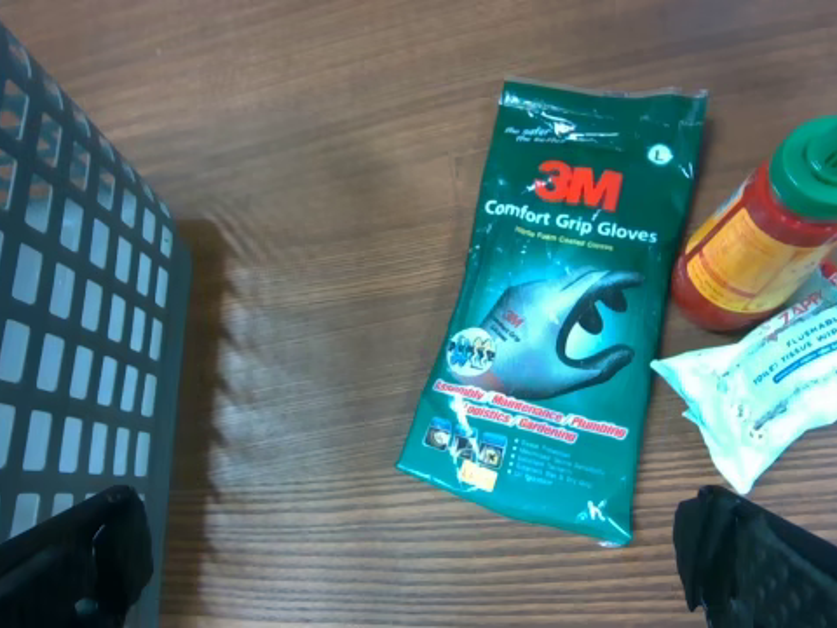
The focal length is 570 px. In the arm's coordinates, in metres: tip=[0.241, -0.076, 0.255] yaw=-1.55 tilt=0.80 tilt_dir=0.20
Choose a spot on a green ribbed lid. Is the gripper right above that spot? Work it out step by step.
Green ribbed lid: at (832, 166)
Where the gripper would land: (497, 512)
Error right in the image ≈ 0.139 m
Error up in the image ≈ 0.124 m
Image right, in the arm's axes = (cos(yaw), sin(yaw)) = (cos(-1.55), sin(-1.55)) = (0.021, -1.000)
Image up, in the arm's axes = (-sin(yaw), cos(yaw)) = (1.000, 0.021)
Move = error right × image right + error up × image up = 0.139 × (0.021, -1.000) + 0.124 × (1.000, 0.021) = (0.127, -0.136) m
Target = tip + move = (0.241, -0.076) + (0.127, -0.136) = (0.368, -0.212) m
Distance to move = √(0.127² + (-0.136)²) = 0.186 m
Lined up (within 0.02 m)? 0.186 ≥ 0.02, so no
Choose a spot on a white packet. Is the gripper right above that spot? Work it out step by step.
White packet: at (771, 386)
Where the gripper would land: (497, 512)
Error right in the image ≈ 0.151 m
Error up in the image ≈ 0.065 m
Image right, in the arm's axes = (cos(yaw), sin(yaw)) = (cos(-1.55), sin(-1.55)) = (0.021, -1.000)
Image up, in the arm's axes = (-sin(yaw), cos(yaw)) = (1.000, 0.021)
Move = error right × image right + error up × image up = 0.151 × (0.021, -1.000) + 0.065 × (1.000, 0.021) = (0.068, -0.150) m
Target = tip + move = (0.241, -0.076) + (0.068, -0.150) = (0.309, -0.226) m
Distance to move = √(0.068² + (-0.150)²) = 0.165 m
Lined up (within 0.02 m)? 0.165 ≥ 0.02, so no
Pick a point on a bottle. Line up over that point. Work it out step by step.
Bottle: at (755, 252)
Where the gripper would land: (497, 512)
Error right in the image ≈ 0.128 m
Error up in the image ≈ 0.114 m
Image right, in the arm's axes = (cos(yaw), sin(yaw)) = (cos(-1.55), sin(-1.55)) = (0.021, -1.000)
Image up, in the arm's axes = (-sin(yaw), cos(yaw)) = (1.000, 0.021)
Move = error right × image right + error up × image up = 0.128 × (0.021, -1.000) + 0.114 × (1.000, 0.021) = (0.117, -0.126) m
Target = tip + move = (0.241, -0.076) + (0.117, -0.126) = (0.358, -0.202) m
Distance to move = √(0.117² + (-0.126)²) = 0.172 m
Already lined up (within 0.02 m)? 0.172 ≥ 0.02, so no
